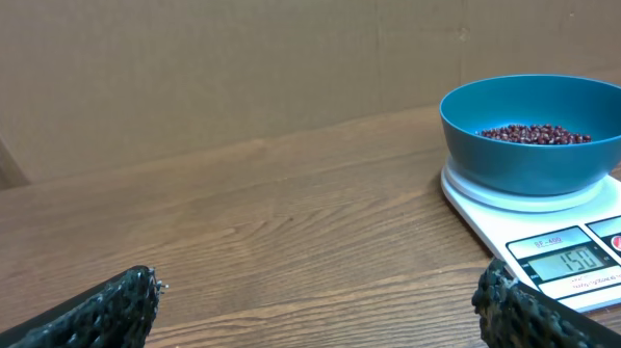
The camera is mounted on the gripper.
> Along the gripper's forward direction, how far do the fingertips have left to the white scale at column 571, row 239? Reply in plain English.
The approach depth from the fingertips to the white scale at column 571, row 239 is about 0.152 meters.
> The bowl at column 585, row 104, relative to the gripper: left side or right side? Reply in plain English.
Aligning the TCP with the bowl at column 585, row 104 requires a shift to the right.
> What is the depth value of the bowl at column 585, row 104? Reply in plain English.
The scene depth at the bowl at column 585, row 104 is 0.345 meters.
> In the photo, does the white scale at column 571, row 239 appear to the left of the hand?
no
